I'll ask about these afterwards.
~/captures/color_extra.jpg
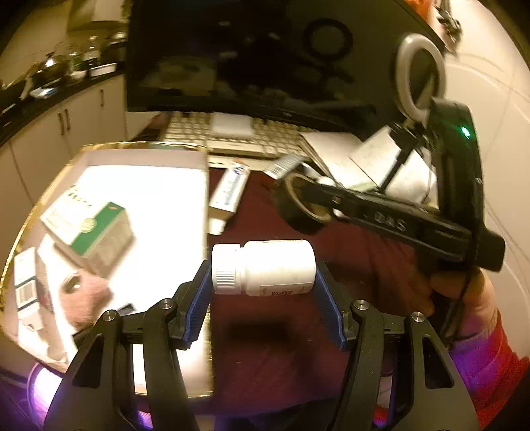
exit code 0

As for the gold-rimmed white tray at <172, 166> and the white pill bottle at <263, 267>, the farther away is the gold-rimmed white tray.
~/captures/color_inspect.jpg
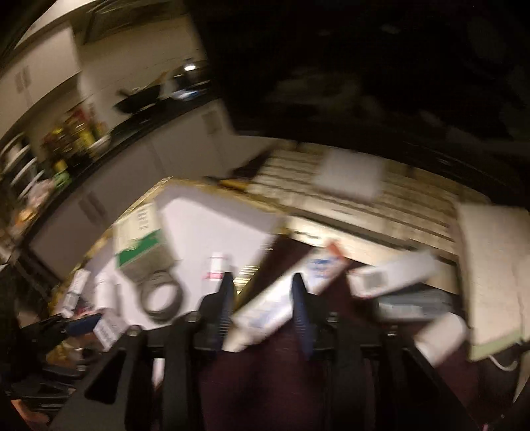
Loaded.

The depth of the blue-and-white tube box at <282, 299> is 6.7 inches.
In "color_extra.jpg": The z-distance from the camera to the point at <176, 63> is 11.0 inches.
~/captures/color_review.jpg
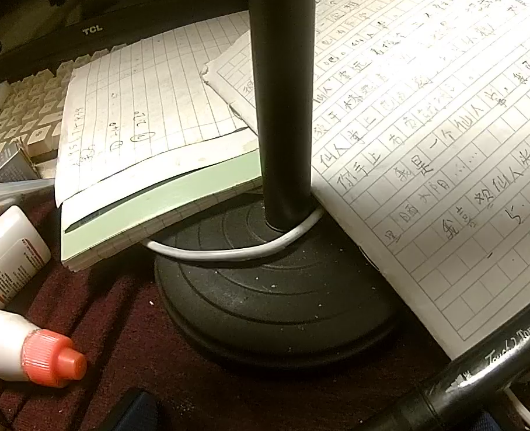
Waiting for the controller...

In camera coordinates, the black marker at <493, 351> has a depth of 3.0 inches.
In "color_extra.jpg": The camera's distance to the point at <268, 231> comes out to 10.2 inches.
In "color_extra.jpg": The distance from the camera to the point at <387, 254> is 11.0 inches.
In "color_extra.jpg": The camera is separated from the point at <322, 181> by 12.8 inches.
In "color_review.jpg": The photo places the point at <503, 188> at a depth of 3.9 inches.
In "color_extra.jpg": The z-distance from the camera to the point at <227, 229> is 9.7 inches.
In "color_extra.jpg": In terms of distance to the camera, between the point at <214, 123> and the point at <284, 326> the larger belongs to the point at <214, 123>.
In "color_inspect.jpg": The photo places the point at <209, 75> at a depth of 10.7 inches.
